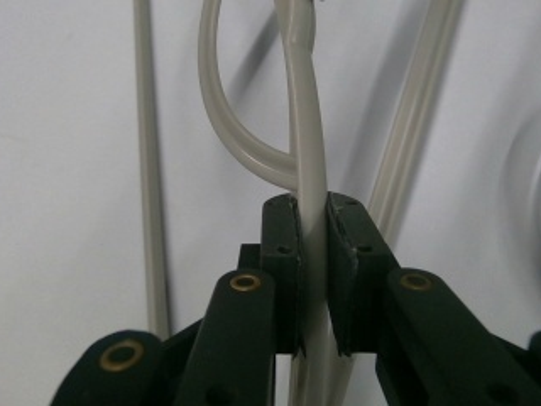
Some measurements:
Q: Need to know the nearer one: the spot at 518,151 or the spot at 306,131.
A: The spot at 306,131
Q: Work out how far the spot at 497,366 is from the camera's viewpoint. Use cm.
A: 5 cm
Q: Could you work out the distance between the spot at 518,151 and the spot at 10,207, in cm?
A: 23 cm
